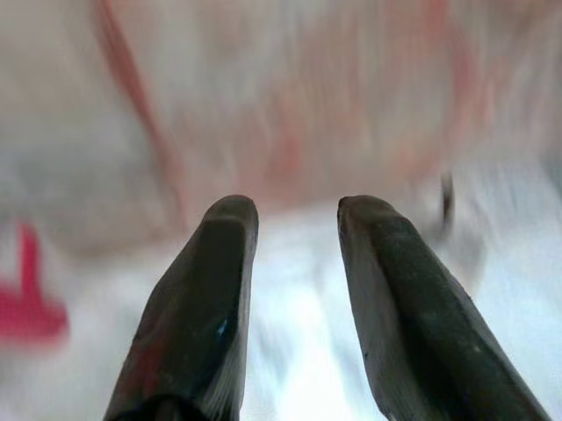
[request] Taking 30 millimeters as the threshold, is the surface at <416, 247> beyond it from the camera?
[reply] Yes
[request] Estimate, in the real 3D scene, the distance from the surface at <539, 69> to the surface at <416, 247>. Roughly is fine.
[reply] 46 centimeters
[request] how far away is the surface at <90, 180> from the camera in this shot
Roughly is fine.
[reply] 31 centimeters
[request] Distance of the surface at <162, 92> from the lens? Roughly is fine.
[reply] 25 centimeters
